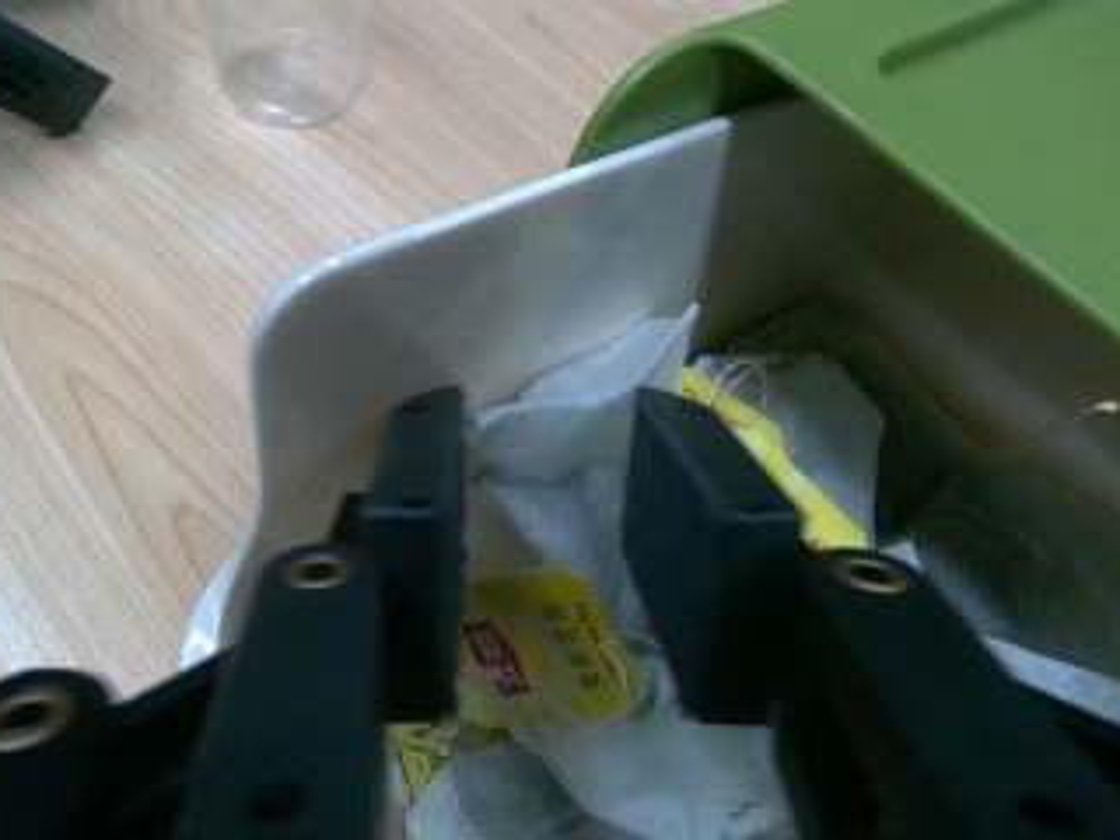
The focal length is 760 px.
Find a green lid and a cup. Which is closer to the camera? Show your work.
Green lid: at (1030, 103), depth ≈ 8.8 cm
Cup: at (285, 43), depth ≈ 23.1 cm
Depths: 8.8 < 23.1
Answer: green lid
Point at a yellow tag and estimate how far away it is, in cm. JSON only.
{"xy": [547, 663], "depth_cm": 11.1}
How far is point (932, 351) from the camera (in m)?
0.15
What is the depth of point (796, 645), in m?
0.07
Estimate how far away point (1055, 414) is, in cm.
13.7
